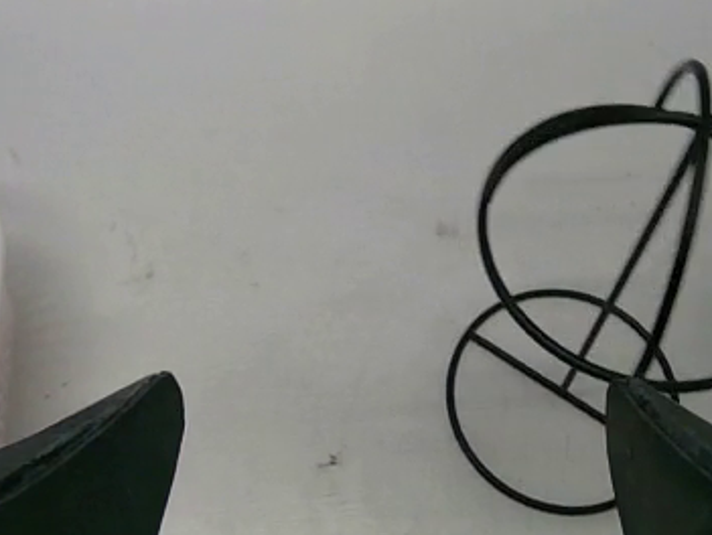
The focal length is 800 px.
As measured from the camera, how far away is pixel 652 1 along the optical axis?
0.638m

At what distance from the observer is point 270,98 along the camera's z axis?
1.923 ft

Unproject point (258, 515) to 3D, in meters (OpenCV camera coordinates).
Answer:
(-0.054, 0.138, 0.444)

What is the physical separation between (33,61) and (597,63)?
417 millimetres

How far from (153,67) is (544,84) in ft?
0.946

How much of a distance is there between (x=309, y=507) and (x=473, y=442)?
0.102 m

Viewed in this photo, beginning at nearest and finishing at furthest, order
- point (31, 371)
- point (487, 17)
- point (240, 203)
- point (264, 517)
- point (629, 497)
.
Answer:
point (629, 497), point (264, 517), point (31, 371), point (240, 203), point (487, 17)

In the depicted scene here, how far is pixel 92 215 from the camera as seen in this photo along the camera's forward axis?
53.8 cm

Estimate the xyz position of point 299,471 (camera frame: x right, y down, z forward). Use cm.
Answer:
(-3.2, 11.7, 45.7)

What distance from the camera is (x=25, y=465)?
0.330 ft

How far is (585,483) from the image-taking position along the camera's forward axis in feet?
1.478

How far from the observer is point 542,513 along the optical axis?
0.442 m

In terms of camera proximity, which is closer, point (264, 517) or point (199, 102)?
point (264, 517)

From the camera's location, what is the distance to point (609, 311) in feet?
1.588

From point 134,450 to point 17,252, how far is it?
1.434 feet

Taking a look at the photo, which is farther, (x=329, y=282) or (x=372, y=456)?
(x=329, y=282)

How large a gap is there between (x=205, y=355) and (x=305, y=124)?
0.184 metres

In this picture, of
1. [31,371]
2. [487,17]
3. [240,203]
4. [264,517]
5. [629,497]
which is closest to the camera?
[629,497]

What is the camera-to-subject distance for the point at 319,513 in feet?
1.458

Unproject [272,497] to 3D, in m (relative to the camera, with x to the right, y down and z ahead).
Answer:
(-0.046, 0.130, 0.449)

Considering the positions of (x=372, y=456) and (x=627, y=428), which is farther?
(x=372, y=456)

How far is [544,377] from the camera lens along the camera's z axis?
47.8 cm
